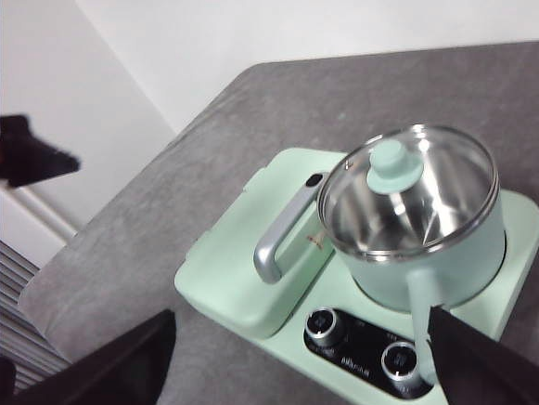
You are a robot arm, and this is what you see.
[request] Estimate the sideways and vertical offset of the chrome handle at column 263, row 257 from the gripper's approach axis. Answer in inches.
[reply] Move 1.5 in left and 4.5 in down.
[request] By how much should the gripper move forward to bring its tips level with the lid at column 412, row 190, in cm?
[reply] 25.1 cm along the approach axis.
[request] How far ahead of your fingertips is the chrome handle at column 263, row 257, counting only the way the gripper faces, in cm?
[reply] That'd be 27.6 cm.
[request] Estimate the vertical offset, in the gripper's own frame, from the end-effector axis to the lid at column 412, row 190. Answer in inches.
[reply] Move the gripper 1.4 in down.
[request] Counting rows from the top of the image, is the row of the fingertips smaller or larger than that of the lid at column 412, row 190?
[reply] The row number is larger for the fingertips.
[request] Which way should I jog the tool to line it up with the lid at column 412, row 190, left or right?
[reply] That's right.
